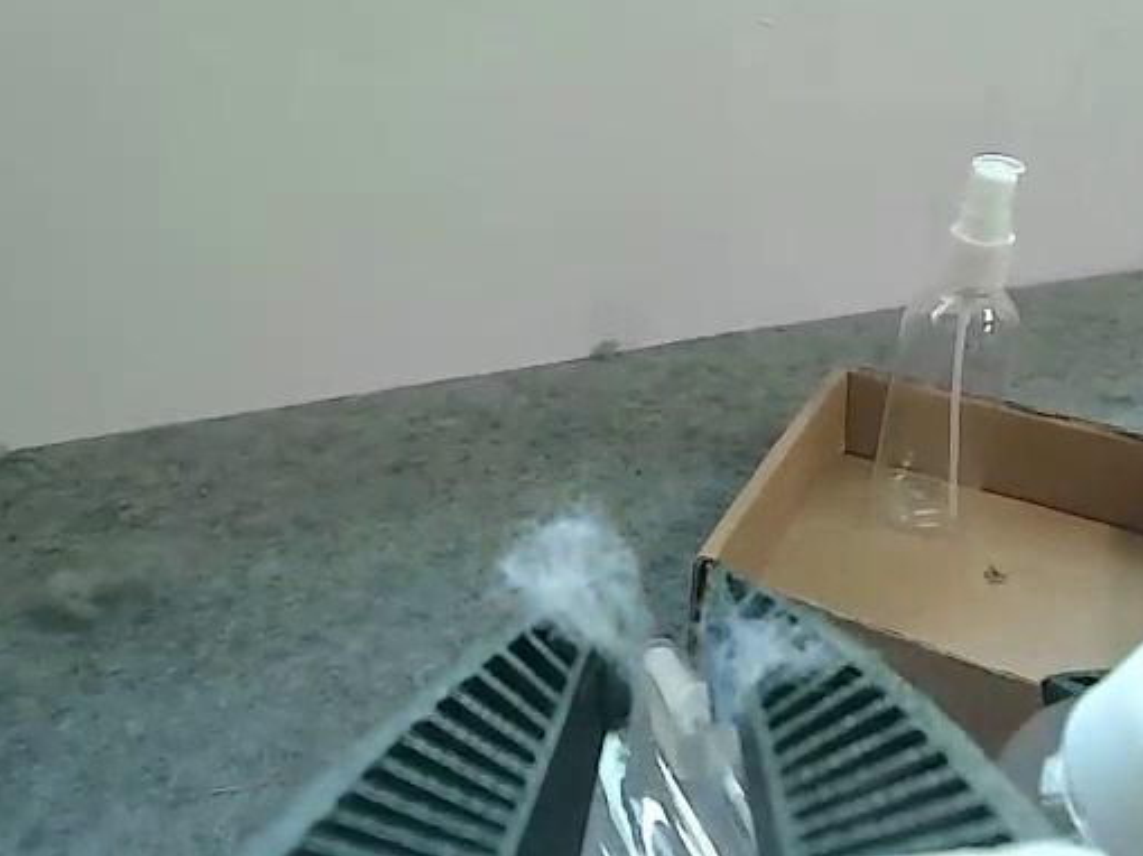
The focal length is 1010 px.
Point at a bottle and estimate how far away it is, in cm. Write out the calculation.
Position in the image: (958, 343)
Edges: (920, 526), (994, 155)
Span in the image = √((994 − 920)² + (526 − 155)²) = 378 px
True span ≈ 14.3 cm
Distance from the camera = focal length × true span ÷ span in the image = 1010 × 14.3 ÷ 378 = 38.2 cm
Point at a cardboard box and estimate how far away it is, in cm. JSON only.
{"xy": [1101, 534], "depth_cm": 40.0}
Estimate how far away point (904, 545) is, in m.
0.390
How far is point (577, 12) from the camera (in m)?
0.426
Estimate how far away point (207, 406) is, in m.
0.442
